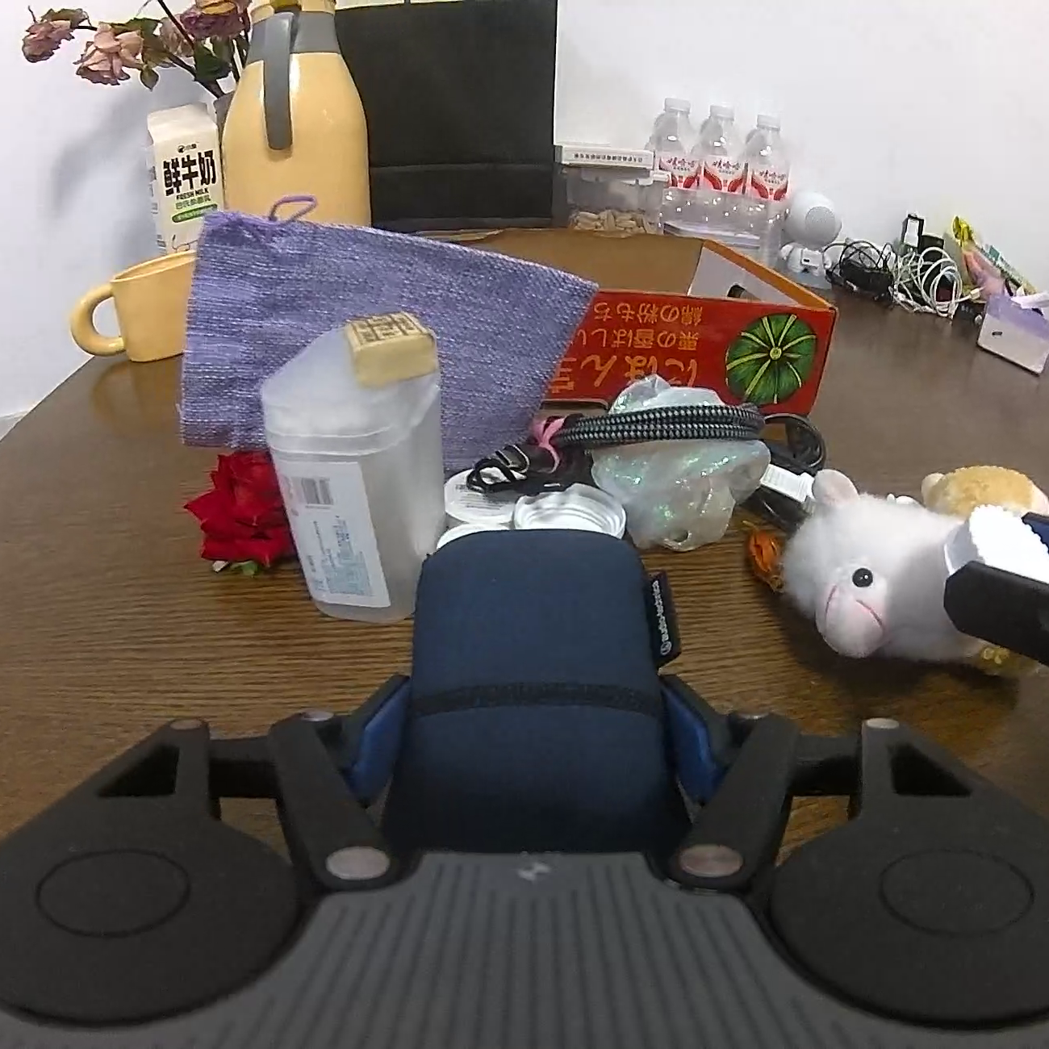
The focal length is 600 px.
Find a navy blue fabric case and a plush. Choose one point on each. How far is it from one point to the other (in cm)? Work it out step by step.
Navy blue fabric case: at (530, 614), depth ≈ 15.7 cm
Plush: at (879, 579), depth ≈ 16.5 cm
Offset in the image plane ≈ 10.8 cm
Depth offset = 16.5 − 15.7 = 0.8 cm
Total distance = √(offset in the image plane² + depth offset²) = √(10.8² + 0.8²) = 10.8 cm
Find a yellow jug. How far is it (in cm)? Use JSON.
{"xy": [298, 135], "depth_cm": 39.0}
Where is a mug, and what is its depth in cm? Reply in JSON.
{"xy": [135, 314], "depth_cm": 38.8}
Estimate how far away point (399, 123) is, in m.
0.514
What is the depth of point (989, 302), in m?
0.540
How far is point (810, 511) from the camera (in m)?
0.193
